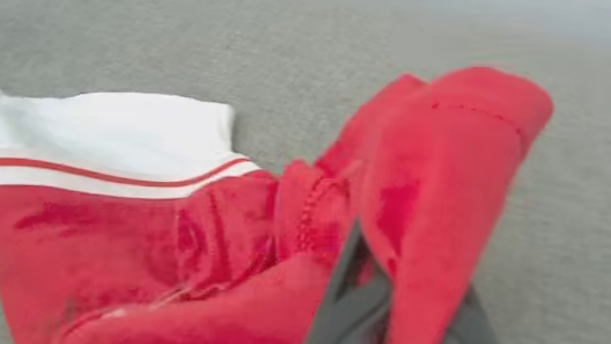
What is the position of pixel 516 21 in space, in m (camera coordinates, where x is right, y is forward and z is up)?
(0.205, 0.530, 0.148)

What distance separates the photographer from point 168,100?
30.6 cm

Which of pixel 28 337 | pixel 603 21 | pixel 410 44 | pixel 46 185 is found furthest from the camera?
pixel 603 21

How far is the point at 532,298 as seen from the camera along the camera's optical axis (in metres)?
0.230

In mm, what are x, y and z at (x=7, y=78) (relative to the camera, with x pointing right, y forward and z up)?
(-172, 354, 55)

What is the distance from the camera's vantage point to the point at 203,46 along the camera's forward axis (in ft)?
1.179

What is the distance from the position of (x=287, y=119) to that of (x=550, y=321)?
0.167 m

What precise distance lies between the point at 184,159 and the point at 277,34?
4.94 inches

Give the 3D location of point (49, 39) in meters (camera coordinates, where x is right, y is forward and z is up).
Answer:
(-0.158, 0.377, 0.082)

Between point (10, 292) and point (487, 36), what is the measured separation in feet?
0.952

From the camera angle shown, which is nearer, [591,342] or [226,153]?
[591,342]

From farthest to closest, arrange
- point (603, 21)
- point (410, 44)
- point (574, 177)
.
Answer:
point (603, 21), point (410, 44), point (574, 177)

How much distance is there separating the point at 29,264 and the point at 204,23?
206 mm

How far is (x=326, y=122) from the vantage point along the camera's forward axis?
0.305 meters

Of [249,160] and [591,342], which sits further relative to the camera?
[249,160]

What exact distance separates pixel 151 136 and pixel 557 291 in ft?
0.665

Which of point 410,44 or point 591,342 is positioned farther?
point 410,44

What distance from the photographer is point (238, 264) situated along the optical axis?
0.231 metres

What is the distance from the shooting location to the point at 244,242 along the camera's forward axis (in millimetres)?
235

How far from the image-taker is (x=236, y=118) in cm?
31.4

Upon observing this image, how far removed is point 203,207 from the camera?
245 millimetres

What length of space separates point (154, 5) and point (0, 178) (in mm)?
200

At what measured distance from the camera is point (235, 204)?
0.247 m
